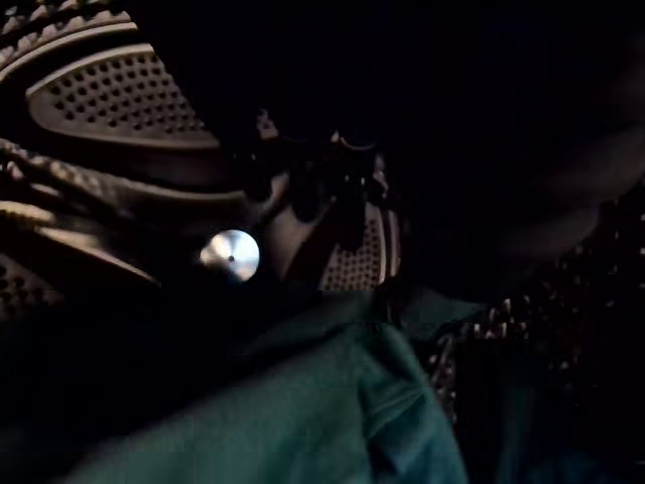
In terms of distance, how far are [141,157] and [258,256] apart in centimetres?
4.3

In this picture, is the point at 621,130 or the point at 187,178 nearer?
the point at 621,130

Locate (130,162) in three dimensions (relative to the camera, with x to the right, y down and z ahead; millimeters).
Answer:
(-56, -25, 85)

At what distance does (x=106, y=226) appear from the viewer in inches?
3.20

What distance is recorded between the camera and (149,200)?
8.5cm

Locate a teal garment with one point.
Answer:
(301,412)

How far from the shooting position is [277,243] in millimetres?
90

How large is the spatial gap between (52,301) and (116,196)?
0.032 m

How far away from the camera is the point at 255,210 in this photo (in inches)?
3.55

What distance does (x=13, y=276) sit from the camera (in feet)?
0.248

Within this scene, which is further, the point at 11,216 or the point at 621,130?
the point at 11,216

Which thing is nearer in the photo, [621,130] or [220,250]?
[621,130]

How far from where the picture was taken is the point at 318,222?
0.318 feet

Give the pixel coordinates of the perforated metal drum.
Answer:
(112, 95)

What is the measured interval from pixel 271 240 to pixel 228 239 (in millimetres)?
12

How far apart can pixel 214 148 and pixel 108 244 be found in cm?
3.8

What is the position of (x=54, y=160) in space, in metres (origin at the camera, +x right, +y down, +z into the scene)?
(-0.071, -0.024, 0.078)

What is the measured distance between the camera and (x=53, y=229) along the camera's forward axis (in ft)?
0.253

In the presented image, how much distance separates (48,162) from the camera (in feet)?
0.263
